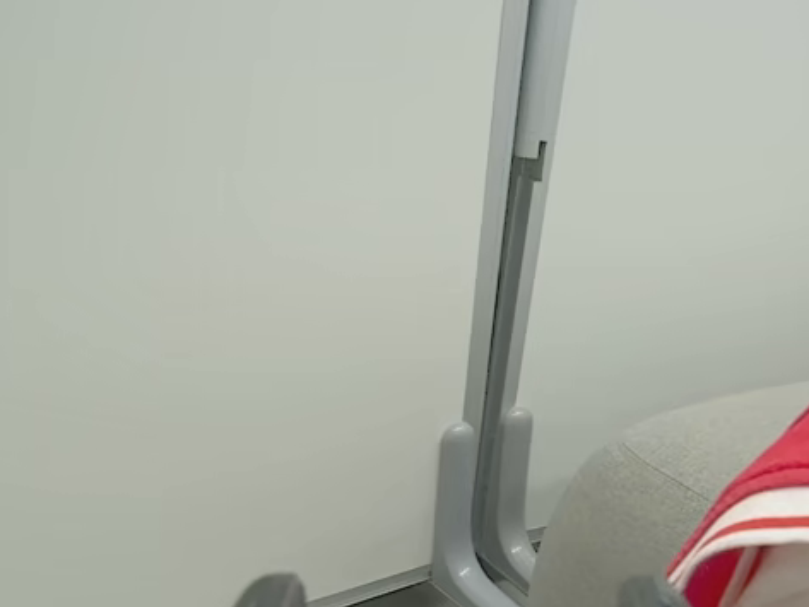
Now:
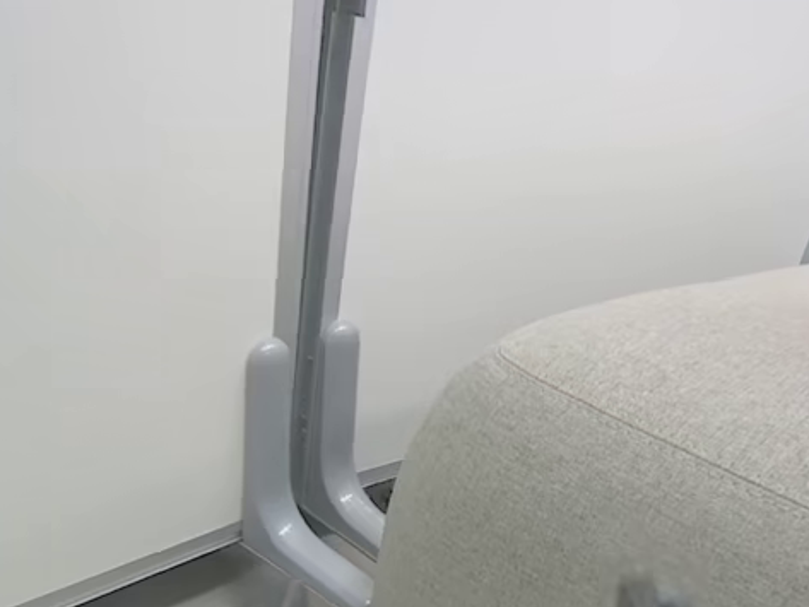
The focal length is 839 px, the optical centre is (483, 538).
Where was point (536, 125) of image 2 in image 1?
[691, 245]
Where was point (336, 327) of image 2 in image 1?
[513, 413]
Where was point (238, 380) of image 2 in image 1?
[433, 454]
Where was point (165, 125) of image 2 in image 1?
[391, 273]
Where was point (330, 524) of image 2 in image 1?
[502, 570]
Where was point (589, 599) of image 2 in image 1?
out of view
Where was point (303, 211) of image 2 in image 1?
[491, 326]
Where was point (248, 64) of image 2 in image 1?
[453, 225]
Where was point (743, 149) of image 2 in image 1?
out of view
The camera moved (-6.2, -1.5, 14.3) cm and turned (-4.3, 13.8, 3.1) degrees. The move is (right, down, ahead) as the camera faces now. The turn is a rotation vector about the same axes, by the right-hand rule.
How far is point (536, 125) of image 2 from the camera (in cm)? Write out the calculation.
Match in image 1: (691, 245)
Lens distortion: small
With the camera's turn undone = (691, 245) rotated by (4.3, -13.8, -3.1) degrees = (470, 176)
Shift in x = 470 - 536 = -66 px
Pixels from centre = 470 - 483 = -13 px
Depth = (focal length * move right - pixels from centre * move ahead) / shift = (839 * (-6.2) - (-13) * 14.3) / (-66) = (-5201.8 - (-185.9)) / (-66) = -5015.9 / (-66) = 76.0 cm
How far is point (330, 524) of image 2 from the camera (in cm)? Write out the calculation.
Match in image 1: (502, 570)
Lens distortion: small
With the camera's turn undone = (502, 570) rotated by (4.3, -13.8, -3.1) degrees = (297, 511)
Shift in x = 297 - 330 = -33 px
Pixels from centre = 297 - 483 = -186 px
Depth = (focal length * move right - pixels from centre * move ahead) / shift = (839 * (-6.2) - (-186) * 14.3) / (-33) = (-5201.8 - (-2659.8)) / (-33) = -2542 / (-33) = 77.0 cm
